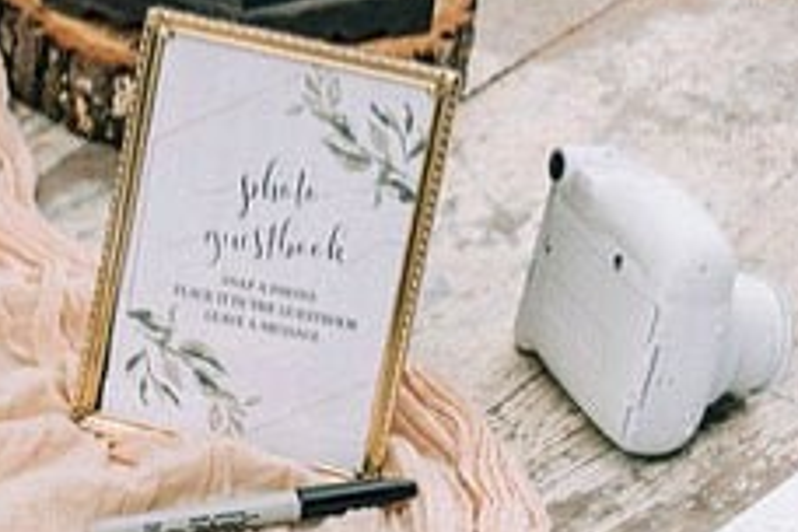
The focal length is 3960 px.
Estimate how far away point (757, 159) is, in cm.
176.7
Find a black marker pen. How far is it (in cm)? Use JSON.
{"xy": [250, 512], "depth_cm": 145.9}
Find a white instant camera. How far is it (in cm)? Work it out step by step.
Pixel: (642, 302)
Edge pixels: (558, 152), (701, 418)
Size in the image = √((701 − 558)² + (418 − 152)²) = 302 px
Physical size ≈ 11.7 cm
Distance from the camera = focal length × physical size ÷ size in the image = 3960 × 11.7 ÷ 302 = 153.4 cm
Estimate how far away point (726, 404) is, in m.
1.573
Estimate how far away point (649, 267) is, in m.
1.513
